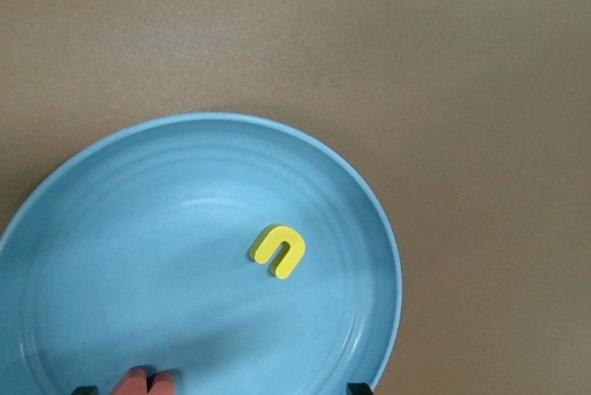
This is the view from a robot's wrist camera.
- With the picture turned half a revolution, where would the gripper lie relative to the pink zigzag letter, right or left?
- Left
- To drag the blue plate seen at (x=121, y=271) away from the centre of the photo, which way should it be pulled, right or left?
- Left
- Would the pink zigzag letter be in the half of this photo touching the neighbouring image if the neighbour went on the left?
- Yes
